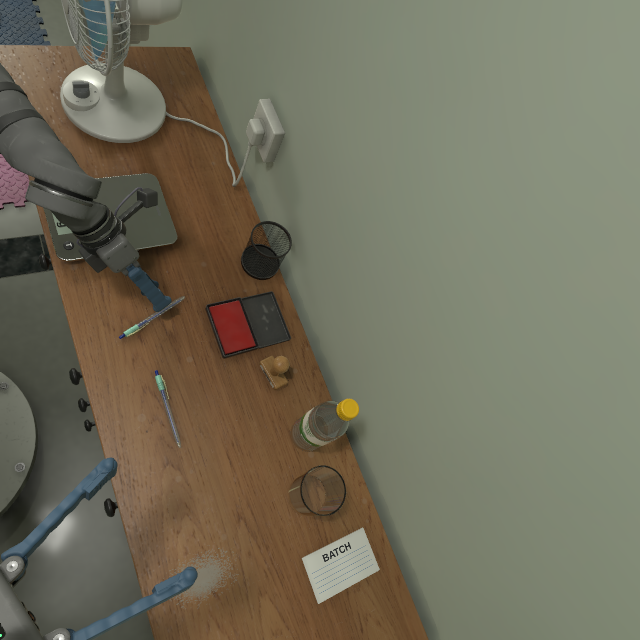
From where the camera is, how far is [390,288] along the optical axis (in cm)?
76.9

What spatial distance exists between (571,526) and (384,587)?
437mm

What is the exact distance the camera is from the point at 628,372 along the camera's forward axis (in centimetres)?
47.0

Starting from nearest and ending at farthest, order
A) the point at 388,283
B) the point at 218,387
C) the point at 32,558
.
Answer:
1. the point at 388,283
2. the point at 218,387
3. the point at 32,558

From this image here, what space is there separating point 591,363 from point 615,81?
0.26 metres

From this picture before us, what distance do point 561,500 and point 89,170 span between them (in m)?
0.99

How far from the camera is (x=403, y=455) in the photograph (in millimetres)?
848

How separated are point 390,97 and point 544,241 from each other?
29.6 cm

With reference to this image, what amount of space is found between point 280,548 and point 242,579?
0.255 feet

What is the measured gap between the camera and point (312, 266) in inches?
38.46

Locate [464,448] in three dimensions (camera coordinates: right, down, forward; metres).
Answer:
(0.202, 0.179, 0.704)

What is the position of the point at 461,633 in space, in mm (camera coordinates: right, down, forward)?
(230, 510, 821)

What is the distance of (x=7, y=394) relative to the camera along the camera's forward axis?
1.48 m

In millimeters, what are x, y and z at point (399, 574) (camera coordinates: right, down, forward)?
(144, 460, 912)

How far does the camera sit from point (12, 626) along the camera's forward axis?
1.364ft

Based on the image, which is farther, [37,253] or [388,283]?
[37,253]

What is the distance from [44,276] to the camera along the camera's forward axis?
1.69 m

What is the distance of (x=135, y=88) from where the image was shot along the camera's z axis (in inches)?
42.83

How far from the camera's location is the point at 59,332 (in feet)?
5.37

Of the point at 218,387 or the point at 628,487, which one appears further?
the point at 218,387

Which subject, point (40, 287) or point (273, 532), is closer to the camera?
point (273, 532)

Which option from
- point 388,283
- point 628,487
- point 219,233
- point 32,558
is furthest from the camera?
point 32,558

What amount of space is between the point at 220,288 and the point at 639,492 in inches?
30.06
